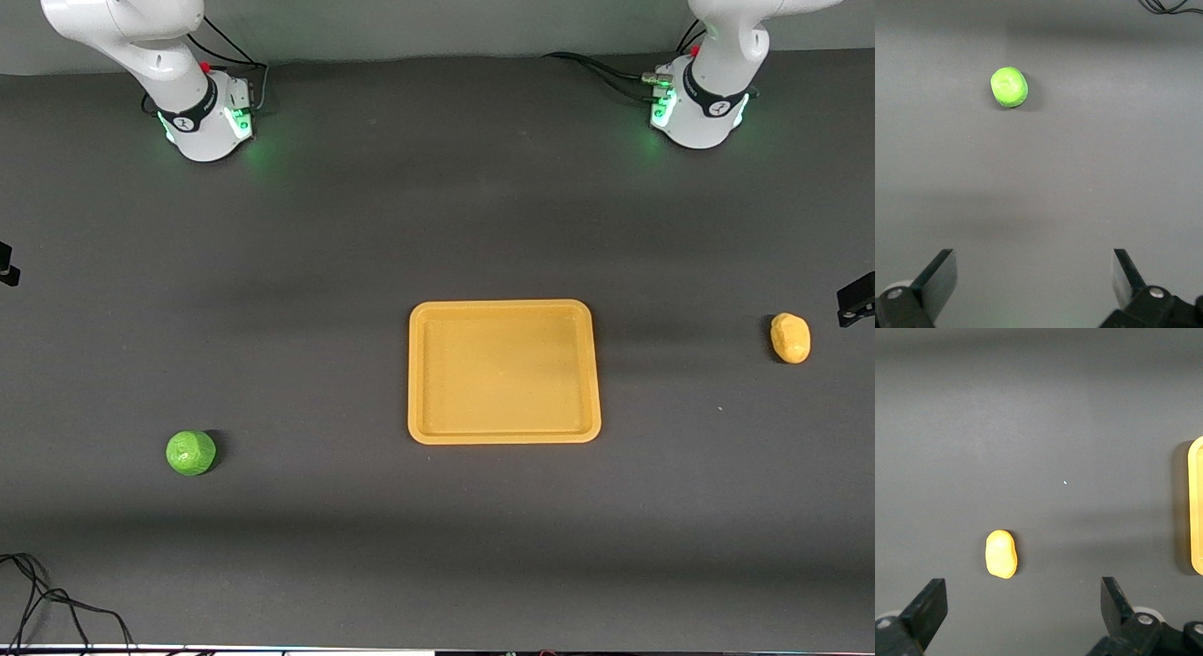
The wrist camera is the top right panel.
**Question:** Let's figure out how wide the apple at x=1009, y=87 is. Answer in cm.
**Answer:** 7 cm

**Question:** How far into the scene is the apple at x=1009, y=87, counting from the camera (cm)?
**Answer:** 49 cm

